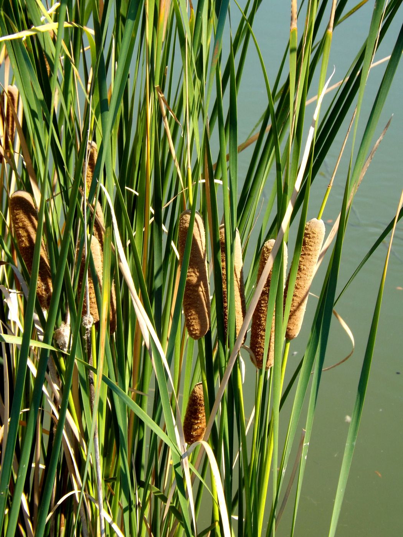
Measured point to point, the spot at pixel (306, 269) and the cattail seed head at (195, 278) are 14.2 centimetres apart.
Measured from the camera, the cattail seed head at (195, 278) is 91.0 centimetres away.
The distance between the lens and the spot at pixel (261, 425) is 99.2 centimetres.
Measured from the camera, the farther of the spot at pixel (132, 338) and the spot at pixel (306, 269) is the spot at pixel (132, 338).
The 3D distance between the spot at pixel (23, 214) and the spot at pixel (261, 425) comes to 40.7 centimetres.
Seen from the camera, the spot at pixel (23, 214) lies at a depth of 92.0 centimetres.
